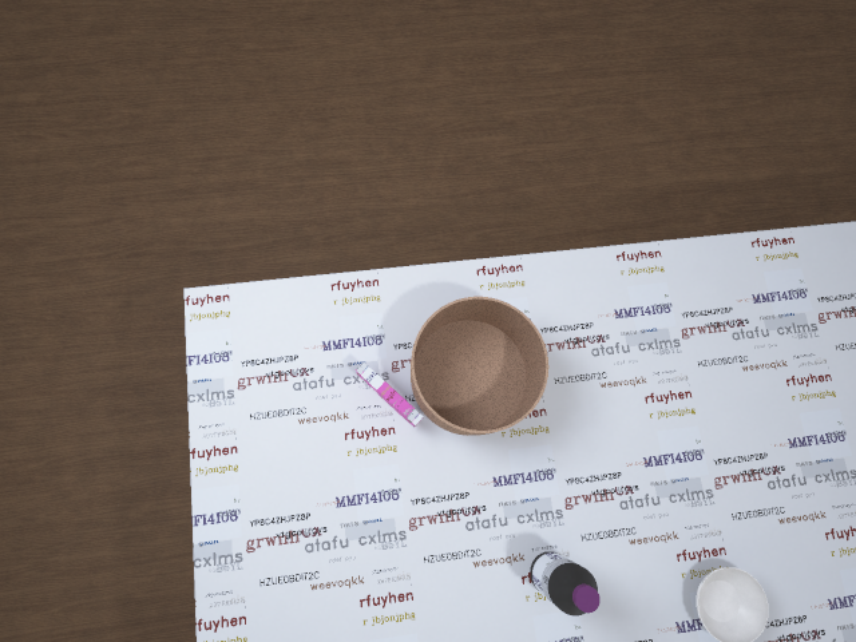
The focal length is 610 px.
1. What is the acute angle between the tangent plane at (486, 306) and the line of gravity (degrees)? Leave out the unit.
1
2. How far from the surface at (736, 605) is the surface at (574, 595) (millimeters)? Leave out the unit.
340
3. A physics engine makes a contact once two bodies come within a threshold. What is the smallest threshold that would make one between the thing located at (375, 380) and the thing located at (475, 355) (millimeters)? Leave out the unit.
7
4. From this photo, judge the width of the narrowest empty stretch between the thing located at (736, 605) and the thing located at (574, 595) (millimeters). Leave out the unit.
174
